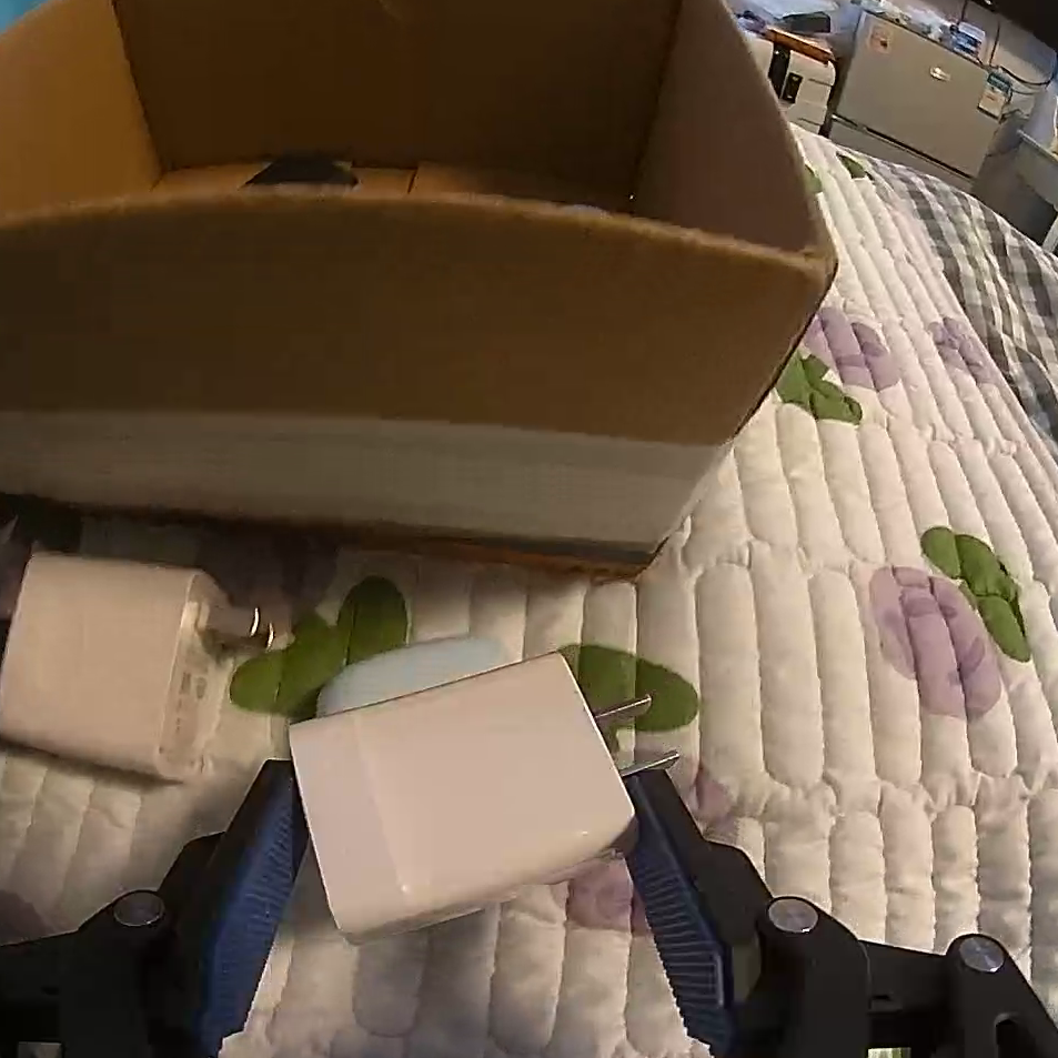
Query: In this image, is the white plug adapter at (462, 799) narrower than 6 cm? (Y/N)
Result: Y
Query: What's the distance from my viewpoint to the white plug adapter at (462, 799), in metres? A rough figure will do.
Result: 0.11 m
